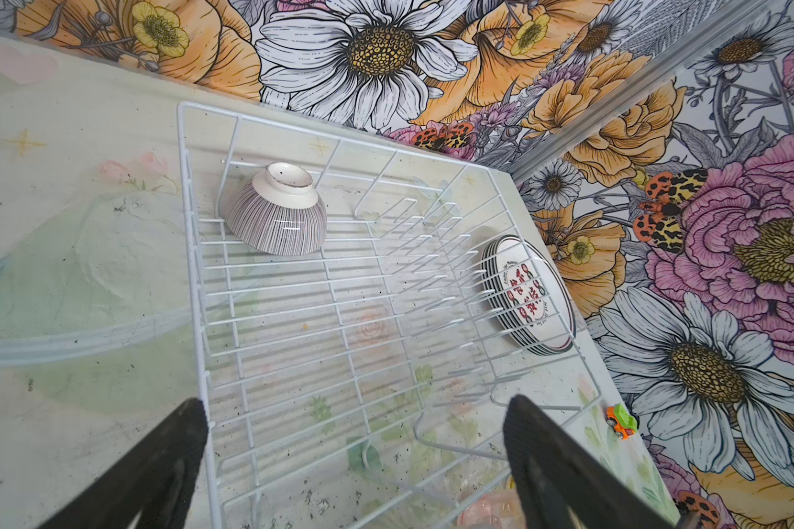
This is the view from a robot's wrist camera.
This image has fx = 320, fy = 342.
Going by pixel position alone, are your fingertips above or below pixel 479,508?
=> above
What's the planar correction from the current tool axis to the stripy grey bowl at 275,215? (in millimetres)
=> left 77, down 38
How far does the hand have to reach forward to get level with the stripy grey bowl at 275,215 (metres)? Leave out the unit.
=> 0.228
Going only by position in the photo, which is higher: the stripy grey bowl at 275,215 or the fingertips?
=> the stripy grey bowl at 275,215
